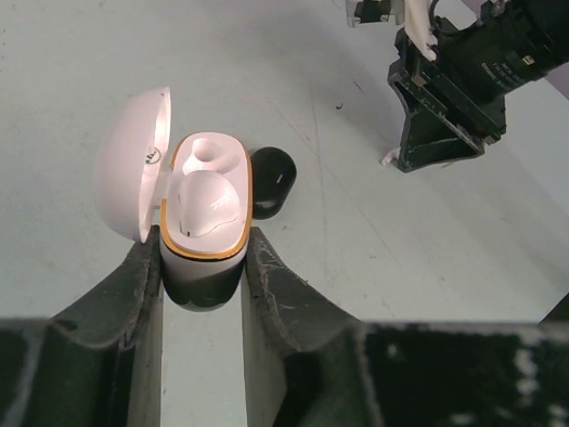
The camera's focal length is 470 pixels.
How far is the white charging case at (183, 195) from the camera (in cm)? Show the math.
True size ≈ 4.1 cm
Endpoints: (106, 137), (247, 242)
Apparent size = √((247 - 106)² + (242 - 137)²) = 176 px
Distance from the camera = focal length × true size / apparent size = 470 × 4.1 / 176 = 10.9 cm
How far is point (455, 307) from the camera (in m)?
0.36
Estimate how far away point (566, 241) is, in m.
0.45
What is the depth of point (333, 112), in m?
0.45
